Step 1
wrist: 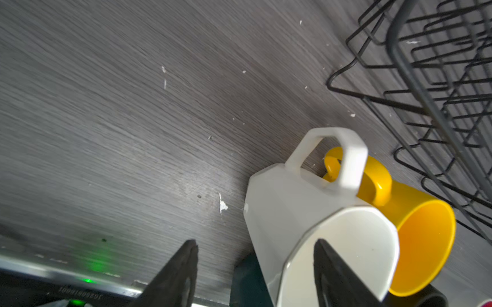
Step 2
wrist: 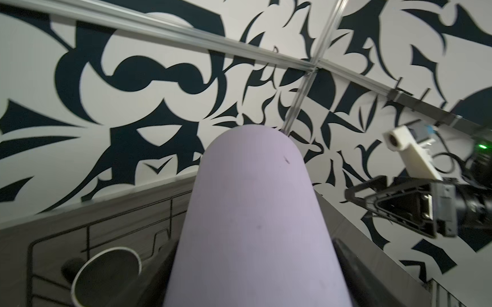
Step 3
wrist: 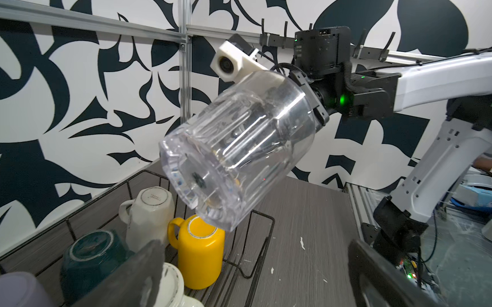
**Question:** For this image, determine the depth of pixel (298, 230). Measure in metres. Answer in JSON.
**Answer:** {"estimate_m": 0.526}

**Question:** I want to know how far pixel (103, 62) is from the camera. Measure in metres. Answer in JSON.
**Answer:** {"estimate_m": 0.514}

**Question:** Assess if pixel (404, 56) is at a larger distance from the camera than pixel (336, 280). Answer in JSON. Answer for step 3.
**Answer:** {"estimate": true}

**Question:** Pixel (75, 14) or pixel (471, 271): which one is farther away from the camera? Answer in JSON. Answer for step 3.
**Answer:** {"estimate": "pixel (471, 271)"}

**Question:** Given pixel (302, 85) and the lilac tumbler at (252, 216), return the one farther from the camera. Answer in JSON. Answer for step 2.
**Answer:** {"estimate": "pixel (302, 85)"}

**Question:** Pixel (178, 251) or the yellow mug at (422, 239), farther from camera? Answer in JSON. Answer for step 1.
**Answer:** {"estimate": "yellow mug at (422, 239)"}

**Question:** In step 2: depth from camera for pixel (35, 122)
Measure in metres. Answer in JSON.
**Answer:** {"estimate_m": 0.372}

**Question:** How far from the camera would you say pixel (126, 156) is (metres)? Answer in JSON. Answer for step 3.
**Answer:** {"estimate_m": 0.653}

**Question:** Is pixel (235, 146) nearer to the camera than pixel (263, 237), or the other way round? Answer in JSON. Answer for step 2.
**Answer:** {"estimate": "pixel (263, 237)"}

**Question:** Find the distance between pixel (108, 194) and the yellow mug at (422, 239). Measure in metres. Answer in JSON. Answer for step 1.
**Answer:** {"estimate_m": 0.289}

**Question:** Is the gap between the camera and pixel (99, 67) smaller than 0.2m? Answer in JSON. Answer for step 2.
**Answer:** {"estimate": false}

